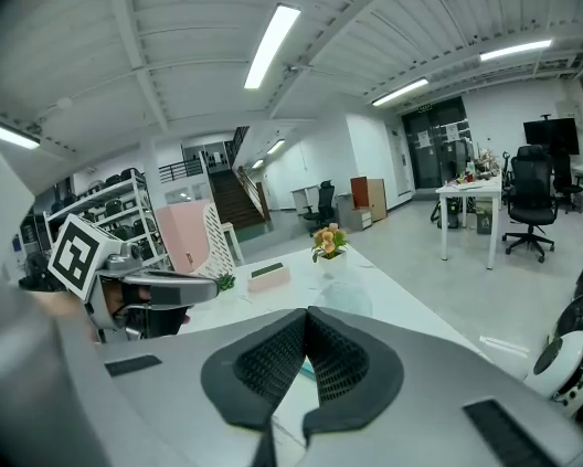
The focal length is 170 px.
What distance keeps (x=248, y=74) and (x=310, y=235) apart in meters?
2.969

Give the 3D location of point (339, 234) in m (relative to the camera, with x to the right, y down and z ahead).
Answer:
(0.135, 0.004, 0.455)

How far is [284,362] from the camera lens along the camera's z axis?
83 mm

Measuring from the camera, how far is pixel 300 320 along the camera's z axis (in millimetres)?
98

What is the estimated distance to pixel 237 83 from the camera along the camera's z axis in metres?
2.001

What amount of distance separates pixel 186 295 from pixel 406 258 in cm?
208.8

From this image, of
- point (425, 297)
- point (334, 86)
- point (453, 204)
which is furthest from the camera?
point (334, 86)

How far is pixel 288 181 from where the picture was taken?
5188 millimetres

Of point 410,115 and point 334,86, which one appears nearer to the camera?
point 334,86

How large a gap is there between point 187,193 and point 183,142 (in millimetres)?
1478

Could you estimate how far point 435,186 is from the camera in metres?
3.521

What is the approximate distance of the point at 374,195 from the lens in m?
3.129

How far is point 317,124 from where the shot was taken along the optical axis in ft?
11.527

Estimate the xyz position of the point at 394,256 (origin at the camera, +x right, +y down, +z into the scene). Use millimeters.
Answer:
(1241, 295, 1785)

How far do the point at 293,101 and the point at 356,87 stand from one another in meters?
1.348

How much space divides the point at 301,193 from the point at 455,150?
4260mm

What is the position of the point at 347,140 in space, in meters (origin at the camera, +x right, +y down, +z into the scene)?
(1.130, -1.926, 3.026)

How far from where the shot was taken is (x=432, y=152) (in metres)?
3.296

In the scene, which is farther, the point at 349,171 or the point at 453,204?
the point at 349,171

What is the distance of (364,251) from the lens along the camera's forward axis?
7.124 feet

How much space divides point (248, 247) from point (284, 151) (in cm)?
322.2

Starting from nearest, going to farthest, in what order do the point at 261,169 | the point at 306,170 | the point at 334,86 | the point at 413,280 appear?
the point at 413,280
the point at 334,86
the point at 306,170
the point at 261,169
